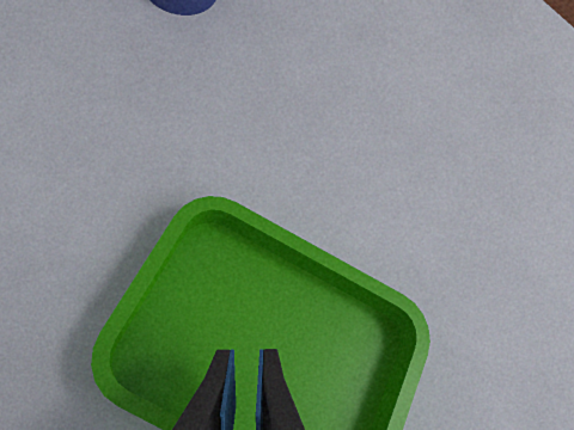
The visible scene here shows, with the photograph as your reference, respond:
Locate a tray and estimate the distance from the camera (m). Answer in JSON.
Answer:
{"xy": [249, 307], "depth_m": 0.221}

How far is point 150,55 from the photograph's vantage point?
0.835 ft

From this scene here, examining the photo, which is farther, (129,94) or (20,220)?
(129,94)

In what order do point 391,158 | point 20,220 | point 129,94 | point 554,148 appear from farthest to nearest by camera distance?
point 554,148
point 391,158
point 129,94
point 20,220

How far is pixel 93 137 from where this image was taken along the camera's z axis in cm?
23.3

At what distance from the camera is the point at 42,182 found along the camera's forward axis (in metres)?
0.22

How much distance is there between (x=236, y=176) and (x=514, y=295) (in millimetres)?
148

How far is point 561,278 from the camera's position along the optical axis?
0.27 m

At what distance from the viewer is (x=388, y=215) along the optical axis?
0.26m

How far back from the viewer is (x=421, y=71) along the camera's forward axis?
29.4cm

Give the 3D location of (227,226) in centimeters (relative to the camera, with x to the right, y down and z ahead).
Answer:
(-2.6, 0.5, 22.9)

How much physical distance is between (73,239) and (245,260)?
0.233 feet

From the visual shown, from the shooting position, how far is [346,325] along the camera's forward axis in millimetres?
228

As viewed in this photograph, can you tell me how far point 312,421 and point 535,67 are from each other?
245 mm

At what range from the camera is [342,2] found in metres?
0.30

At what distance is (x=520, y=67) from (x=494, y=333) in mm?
164

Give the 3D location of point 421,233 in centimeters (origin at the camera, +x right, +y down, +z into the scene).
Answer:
(6.6, 0.9, 25.8)

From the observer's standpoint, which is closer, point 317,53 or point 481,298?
point 481,298
